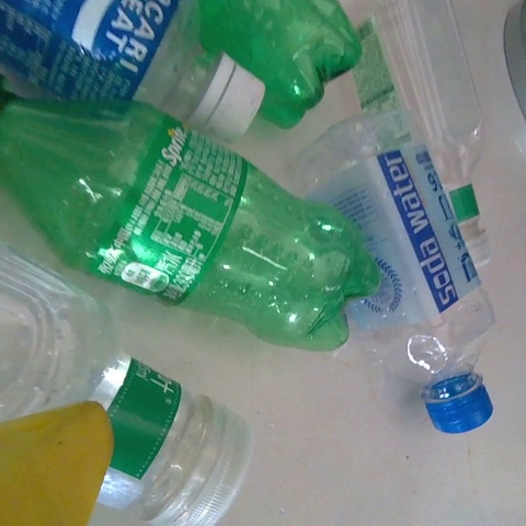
Is the green label at (143, 410)'s center x pixel coordinate greater than the blue cap at (459, 404)'s?
Answer:
no
If an object at the centre and the blue cap at (459, 404) were listed from left to right, would the blue cap at (459, 404) be listed after or before the centre object?
Answer:
after
Treated as a south-up map, would the blue cap at (459, 404) lie to the north of the green bottle at (143, 203)?
Answer:
yes
If a tool sits on the left side of the green label at (143, 410) in the camera's view and pushes it sideways, will the green label at (143, 410) move away from the gripper?
Answer:
no
Seen from the wrist camera, if the gripper carried a box over to the green bottle at (143, 203), which way would the gripper move, left or right?
Answer:
left
If the photo is trimmed a little at a time from the bottom, which of the blue cap at (459, 404) or the green bottle at (143, 203) gets cut off first?
Answer:
the blue cap
